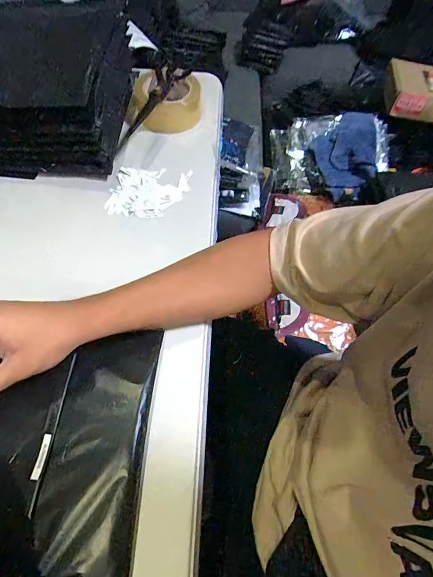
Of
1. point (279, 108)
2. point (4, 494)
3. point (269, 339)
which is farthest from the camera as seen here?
point (279, 108)

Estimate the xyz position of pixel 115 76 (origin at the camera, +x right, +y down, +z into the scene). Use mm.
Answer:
(-166, -349, 579)

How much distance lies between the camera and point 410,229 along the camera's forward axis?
1.001 ft

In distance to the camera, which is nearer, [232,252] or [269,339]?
[232,252]

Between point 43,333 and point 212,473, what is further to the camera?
point 212,473

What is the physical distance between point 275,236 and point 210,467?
0.370m

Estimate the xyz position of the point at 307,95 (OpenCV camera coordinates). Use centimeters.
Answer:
(33.0, -70.1, 127.7)

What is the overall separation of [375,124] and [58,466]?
3.571ft

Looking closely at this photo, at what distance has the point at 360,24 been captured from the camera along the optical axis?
1.333 metres

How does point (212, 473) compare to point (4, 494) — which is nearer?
point (4, 494)

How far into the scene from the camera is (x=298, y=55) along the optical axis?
51.97 inches

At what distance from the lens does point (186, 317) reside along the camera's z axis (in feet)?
1.313

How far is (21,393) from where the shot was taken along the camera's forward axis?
0.350m

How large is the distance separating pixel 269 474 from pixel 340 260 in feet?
0.954

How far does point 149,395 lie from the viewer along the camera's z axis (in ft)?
1.241

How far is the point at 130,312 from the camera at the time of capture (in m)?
0.369

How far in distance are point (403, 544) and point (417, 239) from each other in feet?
0.768

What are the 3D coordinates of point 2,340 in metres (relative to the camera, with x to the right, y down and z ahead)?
(-0.190, 0.046, 0.314)

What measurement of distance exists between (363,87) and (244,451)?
1356 millimetres

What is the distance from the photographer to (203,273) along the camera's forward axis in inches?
15.64

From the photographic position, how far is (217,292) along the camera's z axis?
0.396m

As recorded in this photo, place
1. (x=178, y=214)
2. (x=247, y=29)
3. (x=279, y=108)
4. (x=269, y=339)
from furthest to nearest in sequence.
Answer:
(x=279, y=108), (x=247, y=29), (x=269, y=339), (x=178, y=214)

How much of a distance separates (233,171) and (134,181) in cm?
37.6
